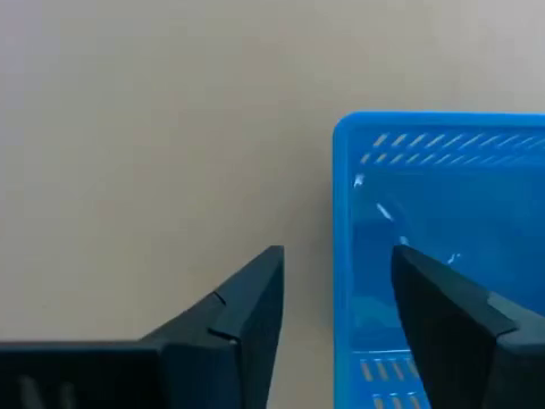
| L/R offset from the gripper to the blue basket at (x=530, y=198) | right 9.3 cm |
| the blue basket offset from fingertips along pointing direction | 7.3 cm |
